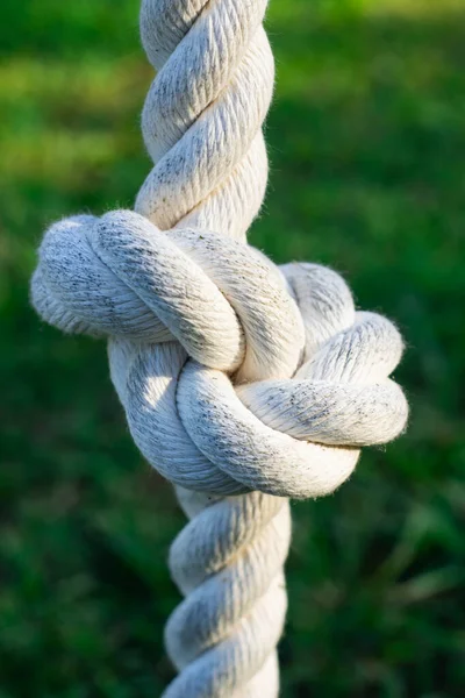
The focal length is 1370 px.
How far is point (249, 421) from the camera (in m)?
0.41
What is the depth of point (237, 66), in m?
0.43
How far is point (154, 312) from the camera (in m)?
0.41
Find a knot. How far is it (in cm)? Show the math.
Pixel: (228, 357)
Opposite edges: (43, 246), (385, 441)
Apparent size = sqrt((385 - 43)^2 + (441 - 246)^2) = 394 px
Actual size: about 12.0 cm
Distance from the camera = focal length * actual size / apparent size = 1370 * 12.0 / 394 = 41.7 cm
